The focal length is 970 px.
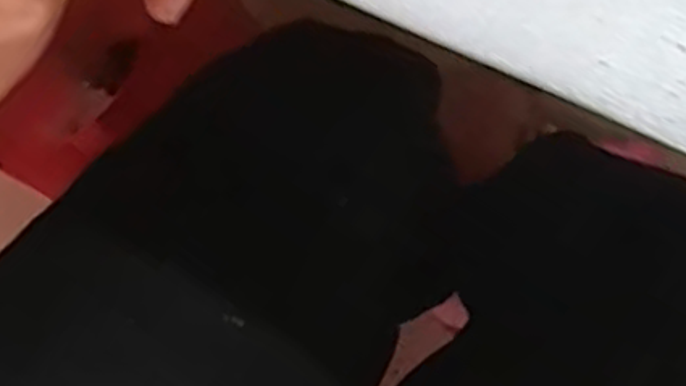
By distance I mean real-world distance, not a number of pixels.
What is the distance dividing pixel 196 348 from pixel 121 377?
0.123 ft

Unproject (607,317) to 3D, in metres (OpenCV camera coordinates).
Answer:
(0.129, 0.060, 0.461)

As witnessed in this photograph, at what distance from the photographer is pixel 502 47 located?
0.265m

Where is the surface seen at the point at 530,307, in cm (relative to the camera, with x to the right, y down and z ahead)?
(9.4, 5.8, 47.9)

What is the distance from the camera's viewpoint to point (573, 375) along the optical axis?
0.452m

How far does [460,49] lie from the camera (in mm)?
268

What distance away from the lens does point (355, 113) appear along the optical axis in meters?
0.499

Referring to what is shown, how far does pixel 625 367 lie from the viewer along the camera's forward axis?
444 millimetres

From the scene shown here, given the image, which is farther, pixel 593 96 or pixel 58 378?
pixel 58 378

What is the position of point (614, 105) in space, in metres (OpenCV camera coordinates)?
(0.073, -0.023, 0.259)

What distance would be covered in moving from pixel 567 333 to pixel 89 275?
23.2cm

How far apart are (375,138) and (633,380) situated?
175 mm

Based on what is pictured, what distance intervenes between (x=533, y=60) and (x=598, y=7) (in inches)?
0.88

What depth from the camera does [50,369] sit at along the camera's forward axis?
17.74 inches

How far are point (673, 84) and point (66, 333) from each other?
1.018 ft

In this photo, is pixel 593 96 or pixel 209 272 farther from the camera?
pixel 209 272

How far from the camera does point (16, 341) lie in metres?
0.446

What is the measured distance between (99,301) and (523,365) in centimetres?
20.7

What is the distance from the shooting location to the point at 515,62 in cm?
26.4

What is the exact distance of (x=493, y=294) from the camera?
48.6cm
